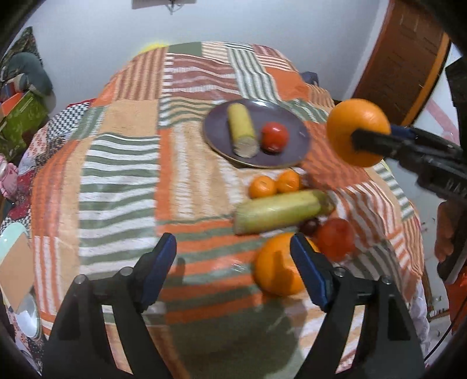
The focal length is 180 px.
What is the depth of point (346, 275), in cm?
6.6
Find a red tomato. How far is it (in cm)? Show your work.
Position in the image: (274, 137)
Edge pixels: (273, 154), (276, 122)
Span in pixels = √((276 − 273)² + (154 − 122)²) = 32 px
Real span ≈ 5.1 cm
Distance = focal length × real span ÷ span in pixels = 180 × 5.1 ÷ 32 = 28.7 cm
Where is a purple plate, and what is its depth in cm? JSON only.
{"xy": [295, 136], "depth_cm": 30.8}
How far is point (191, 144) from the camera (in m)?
0.273
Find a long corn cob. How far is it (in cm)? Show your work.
Position in the image: (282, 210)
Edge pixels: (279, 193), (286, 227)
Span in pixels = √((286 − 279)² + (227 − 193)²) = 35 px
Real span ≈ 3.9 cm
Distance = focal length × real span ÷ span in pixels = 180 × 3.9 ÷ 35 = 20.1 cm
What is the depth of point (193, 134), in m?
0.286
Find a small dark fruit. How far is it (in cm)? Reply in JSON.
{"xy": [311, 226], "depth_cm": 19.6}
